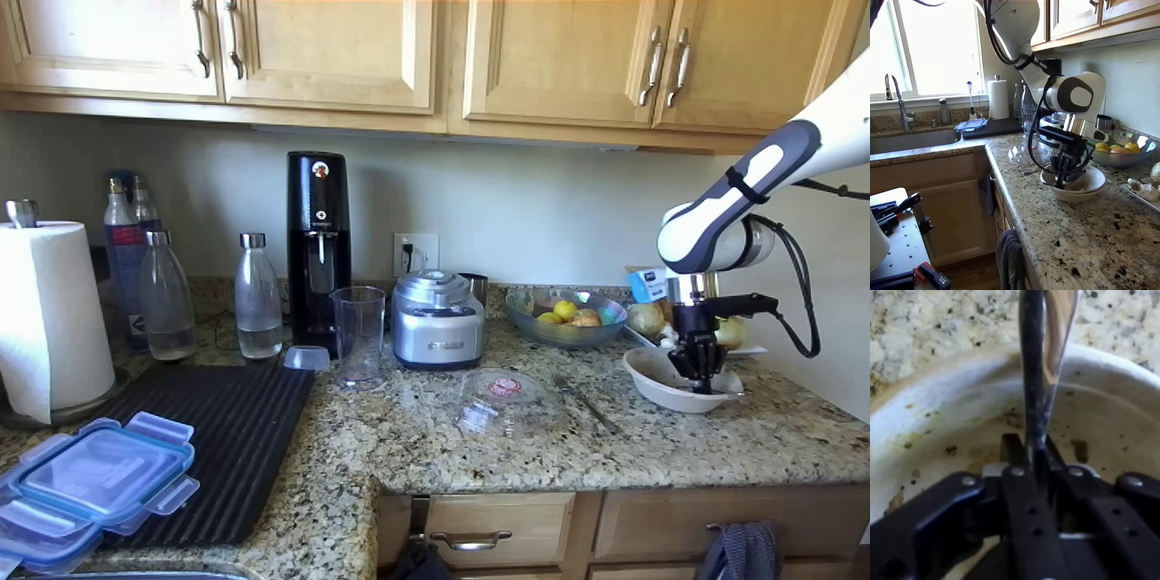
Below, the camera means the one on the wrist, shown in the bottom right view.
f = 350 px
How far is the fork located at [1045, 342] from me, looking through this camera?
13.2 centimeters
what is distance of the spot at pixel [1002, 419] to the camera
17.5 centimeters
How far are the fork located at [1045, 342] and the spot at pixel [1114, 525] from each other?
6.9 centimeters
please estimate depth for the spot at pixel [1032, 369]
13.5 centimeters
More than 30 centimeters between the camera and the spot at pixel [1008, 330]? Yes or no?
no
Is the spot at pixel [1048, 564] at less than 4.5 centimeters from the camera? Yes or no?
no
